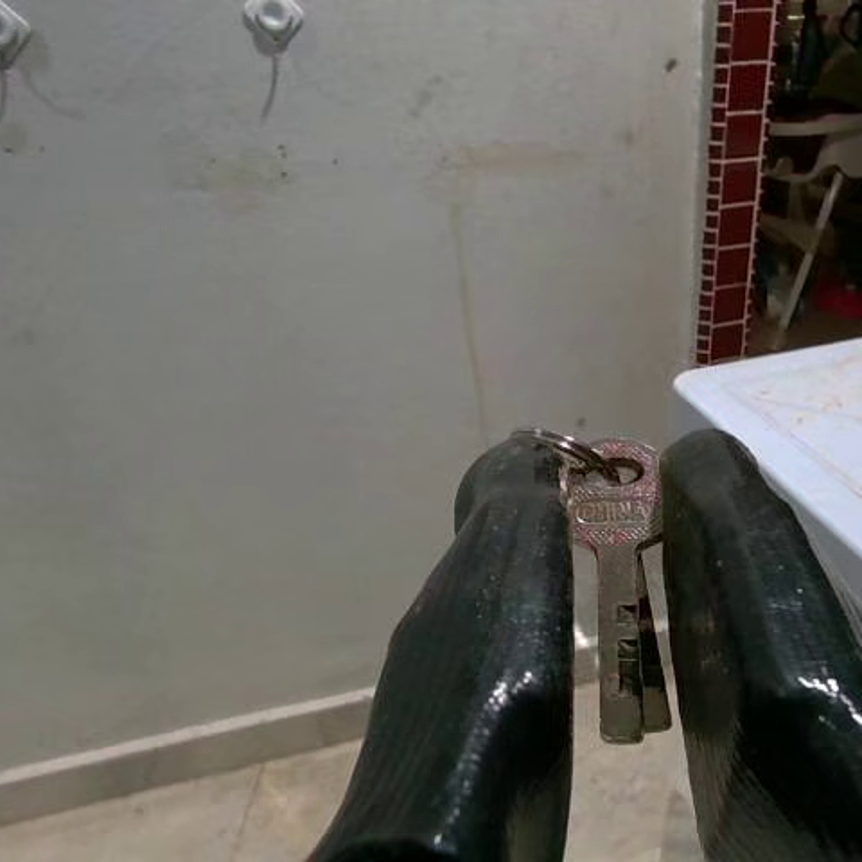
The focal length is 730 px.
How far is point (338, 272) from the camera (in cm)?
82.4
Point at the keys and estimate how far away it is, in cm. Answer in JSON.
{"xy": [616, 593], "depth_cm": 9.4}
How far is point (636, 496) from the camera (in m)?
0.101
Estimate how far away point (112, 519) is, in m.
0.877
